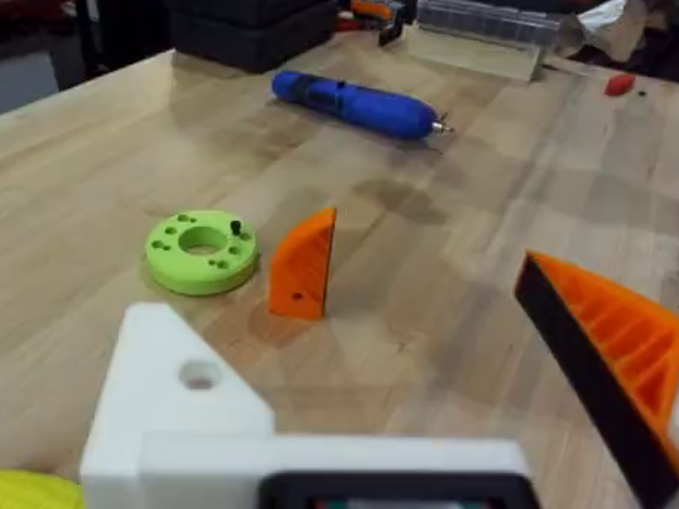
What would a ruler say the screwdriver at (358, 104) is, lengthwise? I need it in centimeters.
My estimate is 21.6 cm.

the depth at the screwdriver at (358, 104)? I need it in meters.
About 0.625 m from the camera.

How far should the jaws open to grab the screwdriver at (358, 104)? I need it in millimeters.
45 mm or so.

